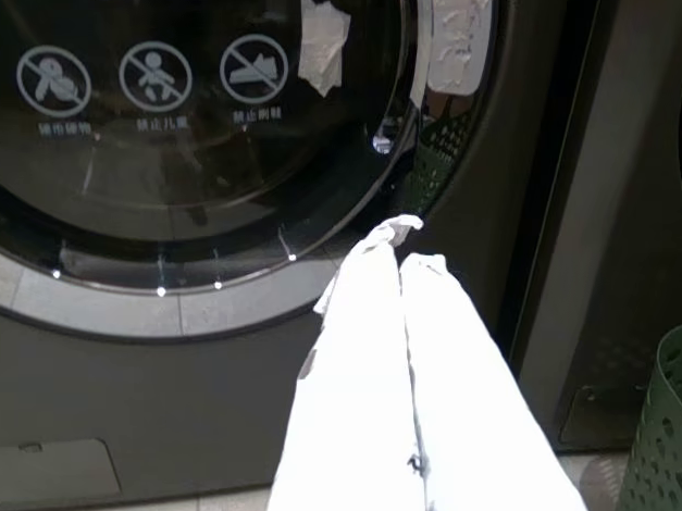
Comparing how far the spot at <239, 284> and the spot at <148, 23> are from the camera, the nearer is the spot at <148, 23>.
Along the camera's viewing axis, the washing machine at pixel <93, 384> is seventy-two centimetres out.
Of the spot at <218, 146> and the spot at <47, 469>, nearest the camera position is the spot at <218, 146>.
In this image, the spot at <311, 216> is behind the spot at <62, 58> by roughly fourteen centimetres.
The spot at <186, 414> is at a depth of seventy-seven centimetres.
In the real scene, the spot at <47, 469> and the washing machine at pixel <93, 384> are separated by fifteen centimetres, point to point.
